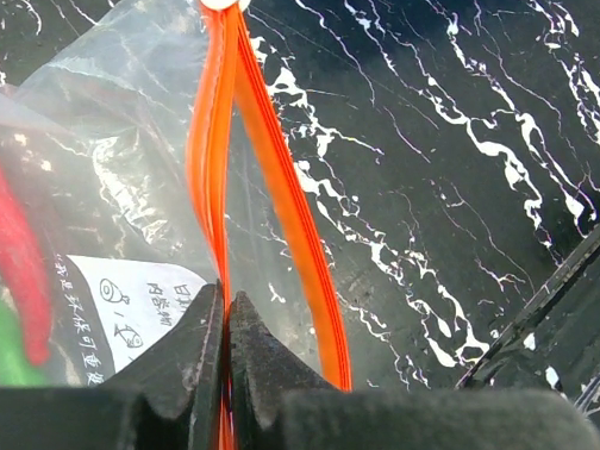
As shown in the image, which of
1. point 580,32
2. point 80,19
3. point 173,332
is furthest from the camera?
point 580,32

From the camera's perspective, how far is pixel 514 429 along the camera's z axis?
3.4 centimetres

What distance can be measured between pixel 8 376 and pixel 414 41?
1.221 ft

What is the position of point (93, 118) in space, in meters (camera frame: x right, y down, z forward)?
(-0.130, -0.067, 0.311)

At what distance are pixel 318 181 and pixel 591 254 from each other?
239 millimetres

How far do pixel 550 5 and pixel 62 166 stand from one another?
1.437ft

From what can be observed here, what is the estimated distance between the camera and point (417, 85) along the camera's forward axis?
412 mm

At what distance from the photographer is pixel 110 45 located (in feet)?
1.066

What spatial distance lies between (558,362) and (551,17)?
0.972 ft

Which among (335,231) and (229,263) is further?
(335,231)

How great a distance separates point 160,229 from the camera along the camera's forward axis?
30.6 centimetres

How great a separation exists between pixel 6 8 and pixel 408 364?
0.350m

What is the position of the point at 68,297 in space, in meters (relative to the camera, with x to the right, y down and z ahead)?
(-0.133, 0.041, 0.281)

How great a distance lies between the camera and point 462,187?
0.407 metres

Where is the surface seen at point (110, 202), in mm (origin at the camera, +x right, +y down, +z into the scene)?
(-116, -13, 302)

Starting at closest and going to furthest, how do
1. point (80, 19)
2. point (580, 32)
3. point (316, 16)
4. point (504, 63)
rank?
point (80, 19) < point (316, 16) < point (504, 63) < point (580, 32)

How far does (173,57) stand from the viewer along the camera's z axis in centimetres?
33.8

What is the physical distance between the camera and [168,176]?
31.5cm

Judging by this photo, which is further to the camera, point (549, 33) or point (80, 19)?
point (549, 33)

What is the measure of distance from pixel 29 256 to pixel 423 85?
0.310 meters

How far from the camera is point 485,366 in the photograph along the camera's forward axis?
1.248ft

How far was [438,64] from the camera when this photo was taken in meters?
0.424

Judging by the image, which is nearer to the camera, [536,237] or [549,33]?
[536,237]
